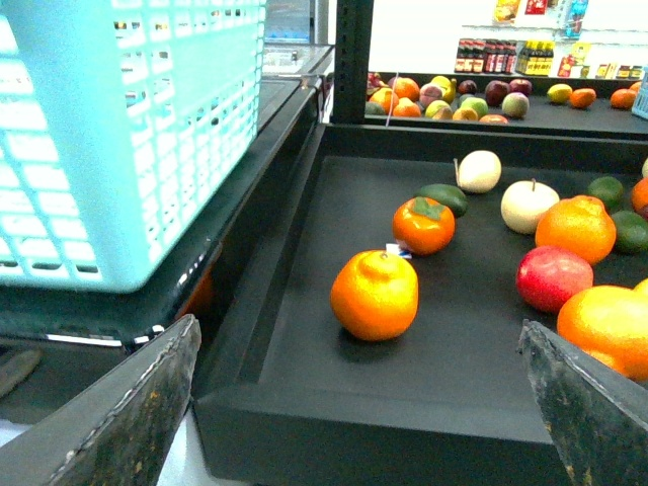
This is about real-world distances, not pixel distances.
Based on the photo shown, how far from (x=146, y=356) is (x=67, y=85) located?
0.457ft

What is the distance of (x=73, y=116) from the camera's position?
0.171 meters

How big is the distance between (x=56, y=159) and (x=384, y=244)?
19.89 inches

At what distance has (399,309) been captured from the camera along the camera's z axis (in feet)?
1.380

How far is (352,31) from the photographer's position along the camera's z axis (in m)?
1.196

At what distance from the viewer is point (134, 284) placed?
23.1 centimetres

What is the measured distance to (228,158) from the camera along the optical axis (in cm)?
38.0

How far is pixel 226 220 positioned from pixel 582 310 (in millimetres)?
356

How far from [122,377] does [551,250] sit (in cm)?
53.8

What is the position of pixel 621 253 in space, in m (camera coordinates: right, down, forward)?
(0.466, 0.009, 0.626)

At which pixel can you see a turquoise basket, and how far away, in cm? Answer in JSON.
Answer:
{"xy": [123, 133], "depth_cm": 19.1}

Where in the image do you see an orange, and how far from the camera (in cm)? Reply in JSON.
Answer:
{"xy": [375, 294], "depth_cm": 41.8}

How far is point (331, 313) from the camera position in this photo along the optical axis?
48.7 centimetres

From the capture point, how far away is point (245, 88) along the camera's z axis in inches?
16.08

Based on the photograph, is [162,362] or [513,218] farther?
[513,218]

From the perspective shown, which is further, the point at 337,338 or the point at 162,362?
the point at 337,338

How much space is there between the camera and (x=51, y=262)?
0.731ft

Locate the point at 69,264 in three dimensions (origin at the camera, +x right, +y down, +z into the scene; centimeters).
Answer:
(-13.9, 0.9, 21.9)
